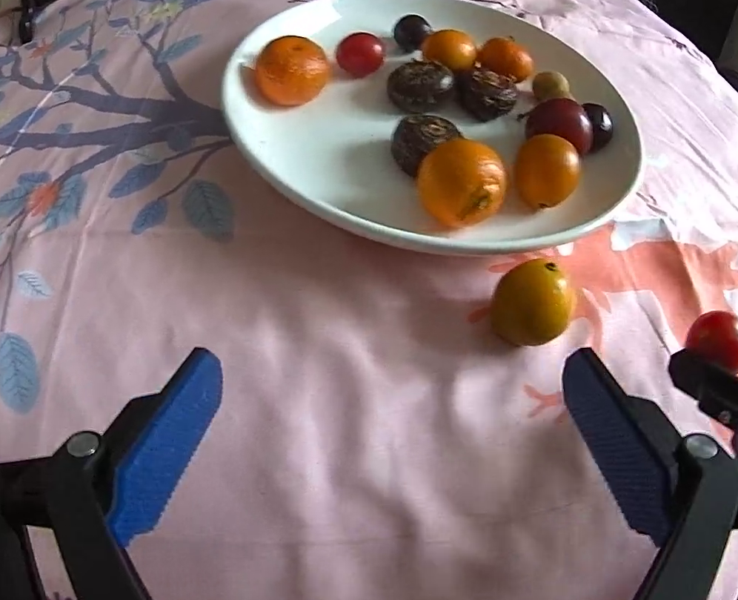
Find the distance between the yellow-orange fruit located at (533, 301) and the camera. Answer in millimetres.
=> It's roughly 176 millimetres from the lens.
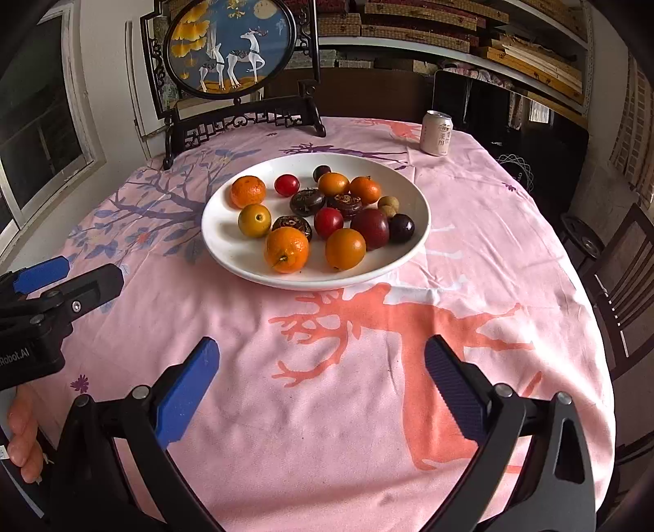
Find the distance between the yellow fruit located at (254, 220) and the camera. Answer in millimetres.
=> It's roughly 246 millimetres from the lens.
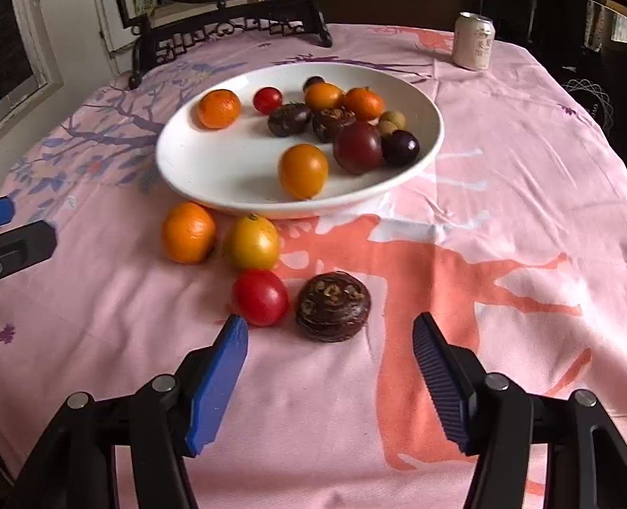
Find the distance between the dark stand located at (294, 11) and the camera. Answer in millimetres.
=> It's roughly 494 millimetres from the lens.
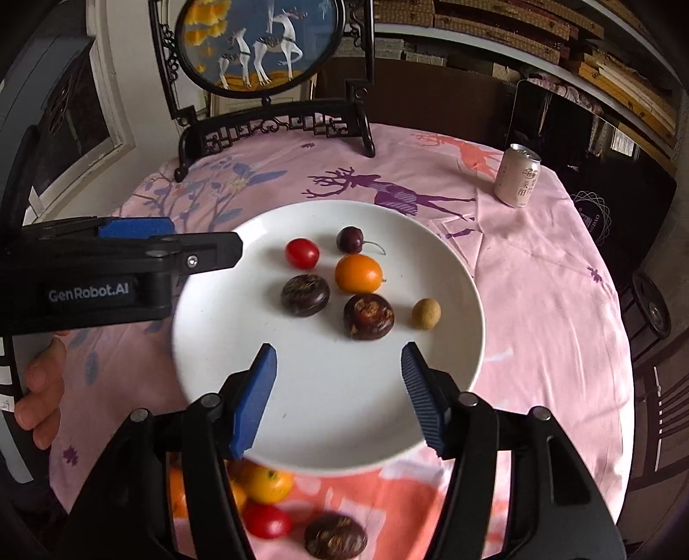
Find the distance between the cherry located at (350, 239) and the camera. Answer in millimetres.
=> It's roughly 252 millimetres from the lens.
